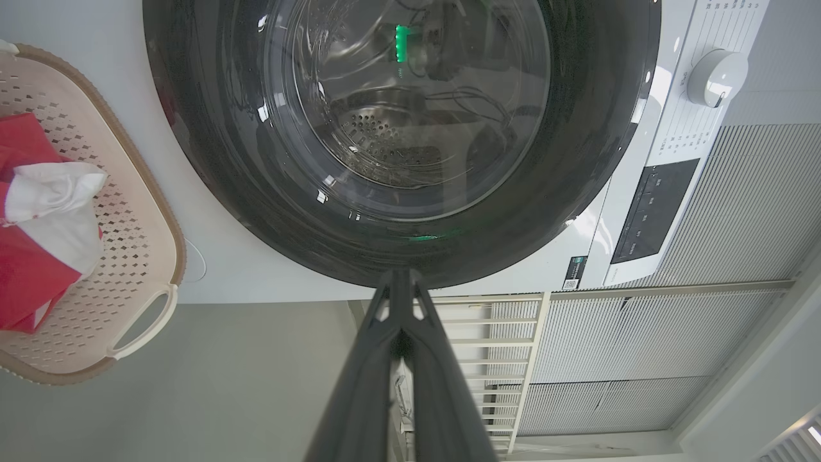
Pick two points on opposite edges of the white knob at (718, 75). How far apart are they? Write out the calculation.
True size ≈ 5.2 cm
Edge pixels: (710, 106), (725, 50)
Size in the image = √((725 − 710)² + (106 − 50)²) = 58 px
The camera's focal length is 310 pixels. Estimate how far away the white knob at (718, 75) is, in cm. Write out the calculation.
Depth = focal length × true size ÷ size in the image = 310 × 5.2 ÷ 58 = 27.8 cm
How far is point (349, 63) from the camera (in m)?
0.339
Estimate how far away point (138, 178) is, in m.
0.372
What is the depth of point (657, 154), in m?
0.333
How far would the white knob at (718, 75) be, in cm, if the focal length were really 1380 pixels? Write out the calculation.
Depth = focal length × true size ÷ size in the image = 1380 × 5.2 ÷ 58 = 123.7 cm
